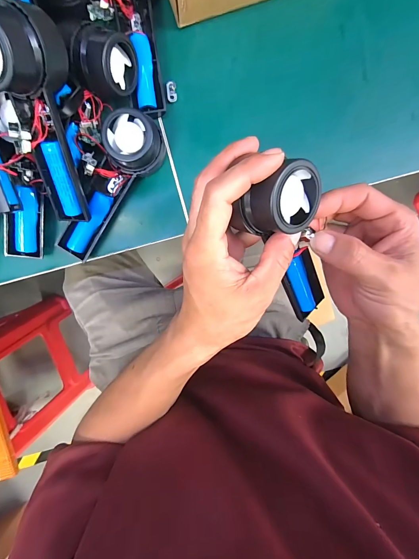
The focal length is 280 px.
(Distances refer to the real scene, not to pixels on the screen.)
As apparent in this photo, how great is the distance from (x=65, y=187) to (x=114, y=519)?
0.271 m

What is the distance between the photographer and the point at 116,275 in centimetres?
51.4

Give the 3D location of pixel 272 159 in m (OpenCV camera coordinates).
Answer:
(0.038, -0.073, 0.166)

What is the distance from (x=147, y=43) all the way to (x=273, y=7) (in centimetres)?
14.3

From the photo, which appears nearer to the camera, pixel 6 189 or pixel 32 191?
pixel 6 189

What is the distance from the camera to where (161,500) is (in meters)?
0.218

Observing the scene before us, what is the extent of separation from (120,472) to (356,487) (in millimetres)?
188

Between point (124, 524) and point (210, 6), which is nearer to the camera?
point (124, 524)

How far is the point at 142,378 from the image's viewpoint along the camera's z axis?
0.261 metres

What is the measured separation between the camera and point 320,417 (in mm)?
294

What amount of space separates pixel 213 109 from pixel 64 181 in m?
0.176

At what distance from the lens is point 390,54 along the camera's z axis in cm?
30.2

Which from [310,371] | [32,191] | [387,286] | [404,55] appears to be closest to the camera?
[387,286]

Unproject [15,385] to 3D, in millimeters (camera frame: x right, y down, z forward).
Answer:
(-730, 396, 1041)

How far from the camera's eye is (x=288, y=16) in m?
0.289

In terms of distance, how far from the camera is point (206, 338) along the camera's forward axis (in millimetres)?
214

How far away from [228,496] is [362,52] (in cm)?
44.7

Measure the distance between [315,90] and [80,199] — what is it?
0.927 feet

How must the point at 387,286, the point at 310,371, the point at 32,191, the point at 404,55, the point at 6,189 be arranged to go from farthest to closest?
the point at 310,371
the point at 404,55
the point at 32,191
the point at 6,189
the point at 387,286

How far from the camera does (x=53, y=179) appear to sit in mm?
247

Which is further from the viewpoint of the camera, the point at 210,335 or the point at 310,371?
the point at 310,371

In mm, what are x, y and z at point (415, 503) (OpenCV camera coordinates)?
(142, 154, 203)

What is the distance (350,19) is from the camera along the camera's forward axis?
29.7 cm
